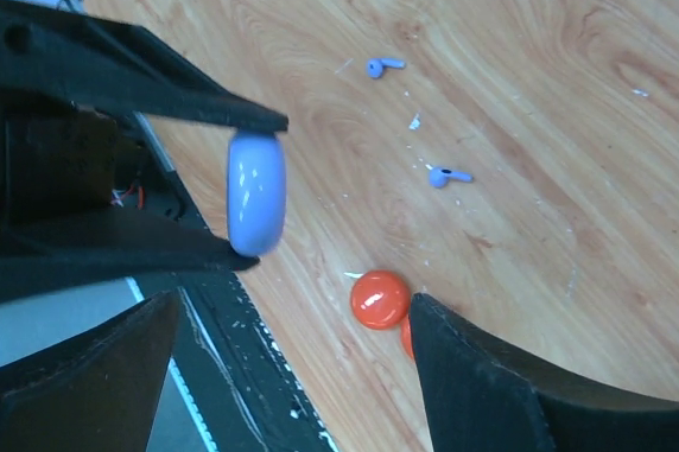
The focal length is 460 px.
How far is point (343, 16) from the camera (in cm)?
43.7
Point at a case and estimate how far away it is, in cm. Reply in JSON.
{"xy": [256, 191], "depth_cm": 15.4}
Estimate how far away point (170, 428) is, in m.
0.489
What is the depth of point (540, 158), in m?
0.346
